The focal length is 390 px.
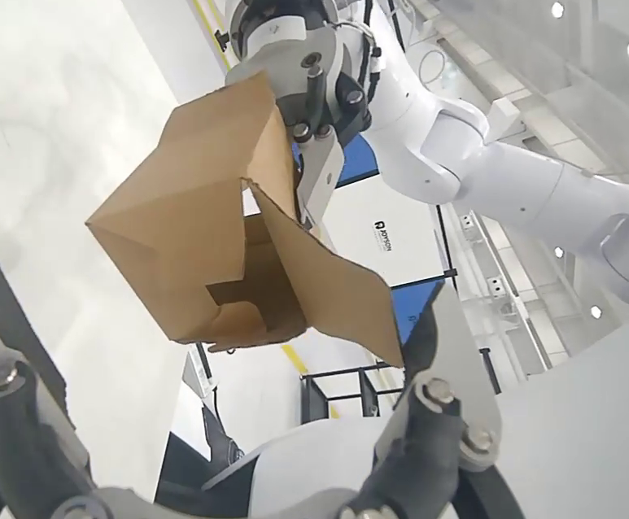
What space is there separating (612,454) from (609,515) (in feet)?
0.147

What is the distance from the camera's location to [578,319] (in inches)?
201.97

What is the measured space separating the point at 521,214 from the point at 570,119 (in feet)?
19.167

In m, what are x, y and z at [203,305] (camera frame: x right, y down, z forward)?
(-0.052, 0.022, 0.180)

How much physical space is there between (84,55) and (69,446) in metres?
0.472

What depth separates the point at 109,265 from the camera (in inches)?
14.18

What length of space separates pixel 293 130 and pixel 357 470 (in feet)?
1.256

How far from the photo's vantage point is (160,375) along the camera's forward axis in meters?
0.401

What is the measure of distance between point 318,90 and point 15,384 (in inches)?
7.39

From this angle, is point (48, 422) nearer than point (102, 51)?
Yes

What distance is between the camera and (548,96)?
5.595 meters

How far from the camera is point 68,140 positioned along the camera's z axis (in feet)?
1.119

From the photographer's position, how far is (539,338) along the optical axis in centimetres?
522.7

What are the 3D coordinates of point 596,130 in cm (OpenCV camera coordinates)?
(316.4, -145.4, 495.6)

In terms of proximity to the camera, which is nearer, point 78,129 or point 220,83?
point 78,129

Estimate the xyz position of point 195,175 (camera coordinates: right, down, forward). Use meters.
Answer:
(-0.047, -0.034, 0.151)

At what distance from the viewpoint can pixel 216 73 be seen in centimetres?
258.2

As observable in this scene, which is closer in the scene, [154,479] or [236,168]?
[236,168]

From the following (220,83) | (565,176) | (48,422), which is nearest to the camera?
(48,422)

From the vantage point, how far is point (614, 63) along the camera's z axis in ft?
15.097

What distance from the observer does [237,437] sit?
5.394 feet

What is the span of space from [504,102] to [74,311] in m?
6.397

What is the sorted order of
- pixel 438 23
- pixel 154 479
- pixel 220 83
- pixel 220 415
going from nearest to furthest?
pixel 154 479
pixel 220 415
pixel 220 83
pixel 438 23
